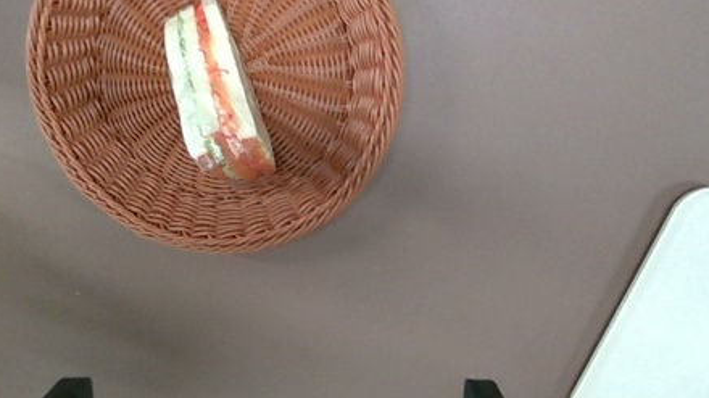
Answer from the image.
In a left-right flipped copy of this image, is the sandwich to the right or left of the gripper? Right
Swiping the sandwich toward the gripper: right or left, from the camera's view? Right
